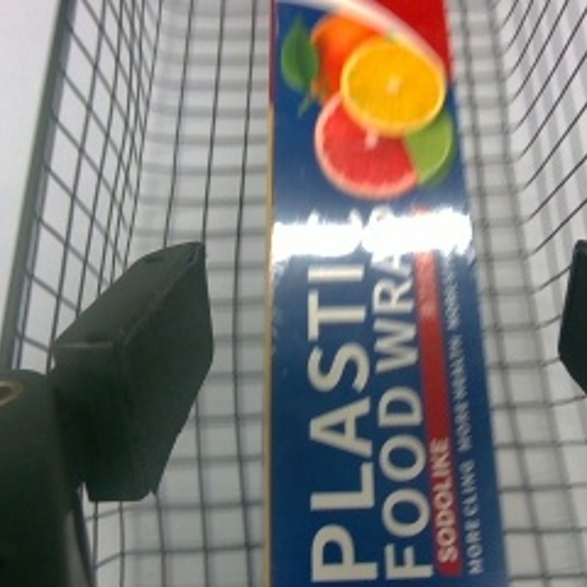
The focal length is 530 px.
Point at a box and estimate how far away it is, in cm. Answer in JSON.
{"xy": [382, 495], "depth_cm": 11.2}
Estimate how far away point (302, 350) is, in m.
0.122
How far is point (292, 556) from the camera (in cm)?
10.7
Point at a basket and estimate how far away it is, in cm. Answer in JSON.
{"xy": [152, 140], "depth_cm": 20.4}
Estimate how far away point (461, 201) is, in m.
0.135
